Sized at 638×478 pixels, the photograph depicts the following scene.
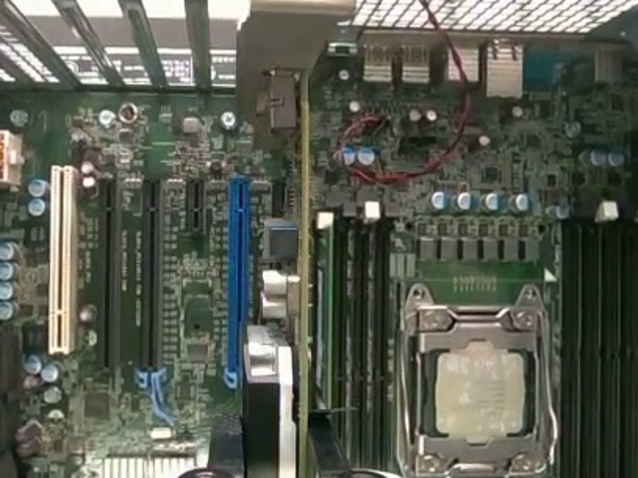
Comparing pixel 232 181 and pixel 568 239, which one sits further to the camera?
pixel 568 239

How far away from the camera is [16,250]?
274 mm

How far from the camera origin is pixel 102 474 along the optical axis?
27.8 cm

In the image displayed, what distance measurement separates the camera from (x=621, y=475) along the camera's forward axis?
32.0cm

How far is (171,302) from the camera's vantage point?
28.7 centimetres

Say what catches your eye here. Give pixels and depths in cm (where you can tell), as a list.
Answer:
- motherboard (171, 172): 28.9 cm
- gpu (277, 377)
- CPU socket (477, 383): 30.4 cm

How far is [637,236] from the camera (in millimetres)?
321

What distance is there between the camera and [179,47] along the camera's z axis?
230 millimetres

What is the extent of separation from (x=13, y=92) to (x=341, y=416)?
8.68 inches

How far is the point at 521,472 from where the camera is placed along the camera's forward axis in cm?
30.8

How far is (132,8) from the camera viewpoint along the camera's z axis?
18.9cm

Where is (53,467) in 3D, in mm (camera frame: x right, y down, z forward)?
(-125, 108, 277)

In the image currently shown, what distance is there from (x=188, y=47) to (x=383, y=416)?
191mm

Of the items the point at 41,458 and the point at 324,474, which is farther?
the point at 41,458

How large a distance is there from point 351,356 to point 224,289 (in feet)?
0.226

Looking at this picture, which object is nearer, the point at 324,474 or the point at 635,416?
the point at 324,474

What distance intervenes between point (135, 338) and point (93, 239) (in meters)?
0.051

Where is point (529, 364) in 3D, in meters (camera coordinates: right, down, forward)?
(0.101, 0.061, 0.313)
